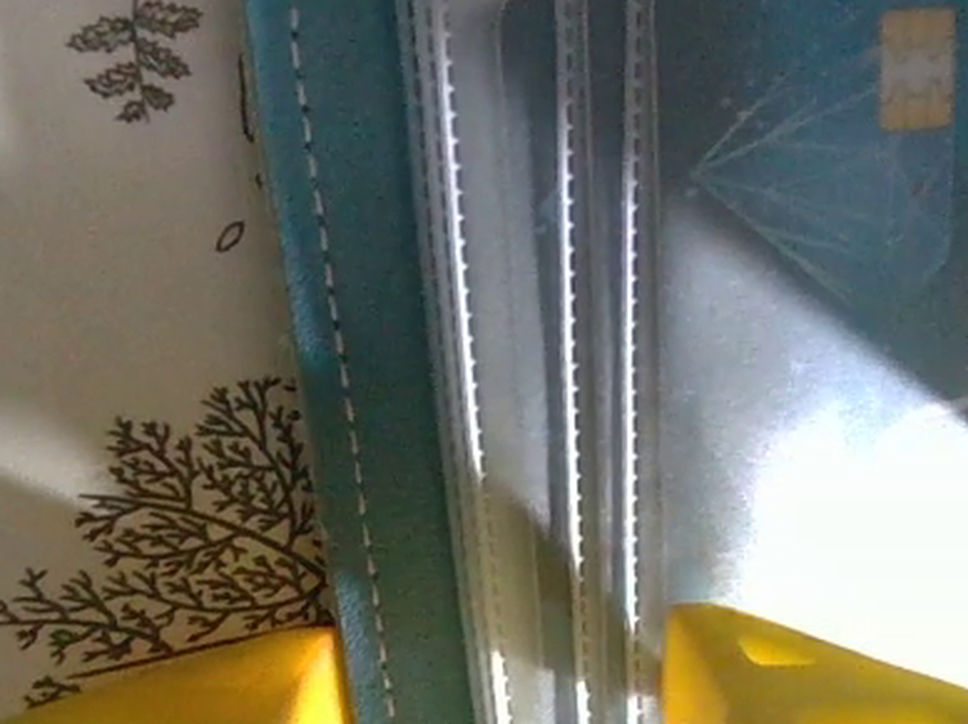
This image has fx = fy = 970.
What is the forward (approach-axis) distance from the jaw tips to the teal-blue plastic card at (x=852, y=255)?
=> 1.6 centimeters
Gripper aimed at the teal-blue plastic card at (x=852, y=255), within 3.6 centimeters? (yes/no)
=> no
Straight-line distance, gripper fingertips to the teal-blue folding card holder at (x=334, y=329)?
=> 3.7 centimeters
